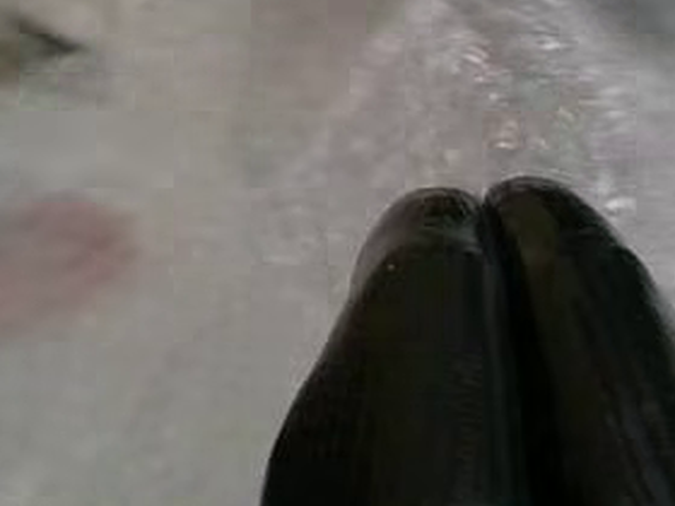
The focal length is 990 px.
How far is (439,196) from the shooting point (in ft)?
0.293

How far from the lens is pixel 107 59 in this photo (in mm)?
813

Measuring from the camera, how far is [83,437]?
73.1 centimetres

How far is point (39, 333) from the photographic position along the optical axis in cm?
75.5

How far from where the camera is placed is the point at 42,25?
0.826 meters

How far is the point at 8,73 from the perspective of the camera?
0.828m

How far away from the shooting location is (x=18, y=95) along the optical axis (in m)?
0.821

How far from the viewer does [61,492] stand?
0.726 meters
